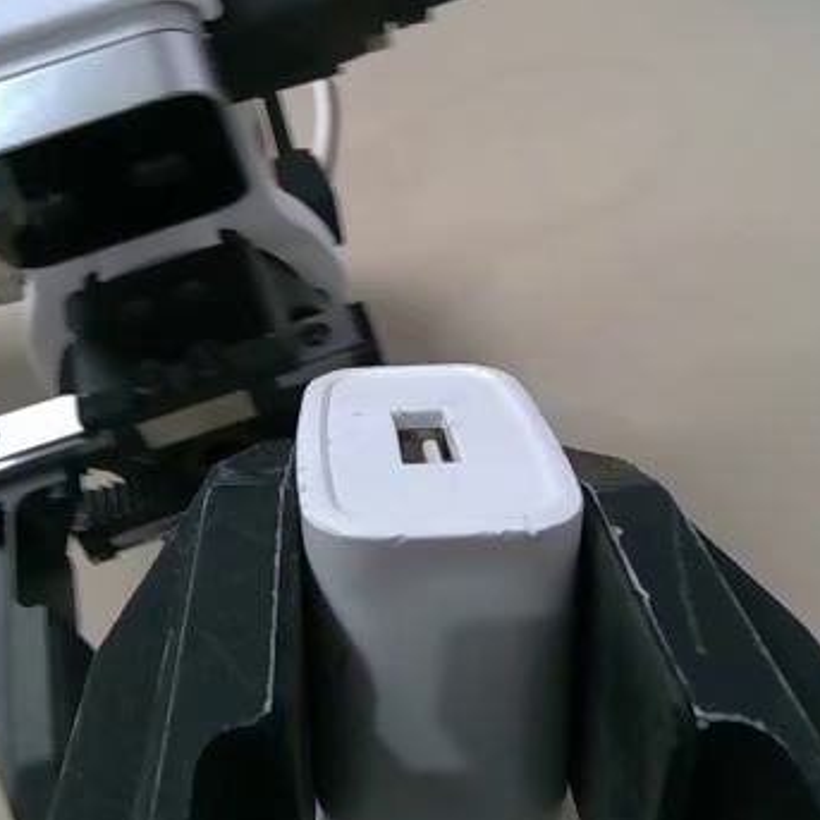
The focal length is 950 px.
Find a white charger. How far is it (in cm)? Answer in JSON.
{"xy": [433, 524], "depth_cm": 7.0}
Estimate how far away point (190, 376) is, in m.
0.148
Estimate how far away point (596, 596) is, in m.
0.072
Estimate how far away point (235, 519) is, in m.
0.075
